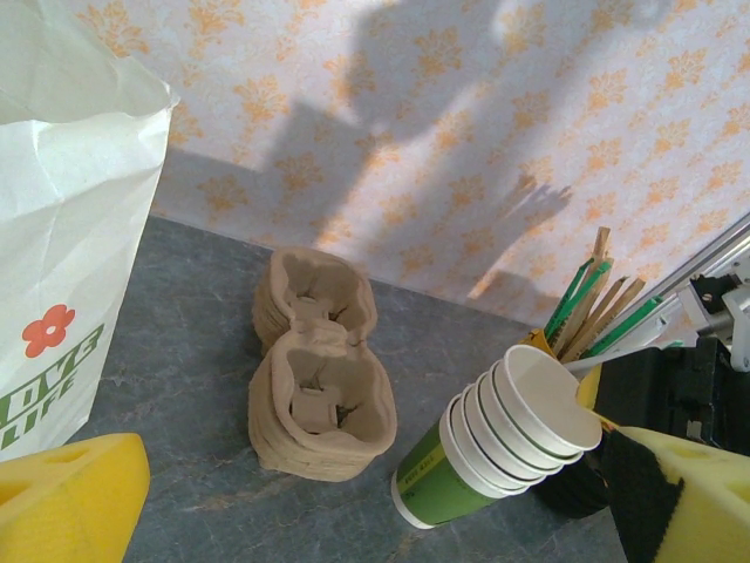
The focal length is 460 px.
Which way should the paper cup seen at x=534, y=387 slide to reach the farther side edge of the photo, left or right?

left

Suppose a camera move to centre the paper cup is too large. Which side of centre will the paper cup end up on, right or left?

left

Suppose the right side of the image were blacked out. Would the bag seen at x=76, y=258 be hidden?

no

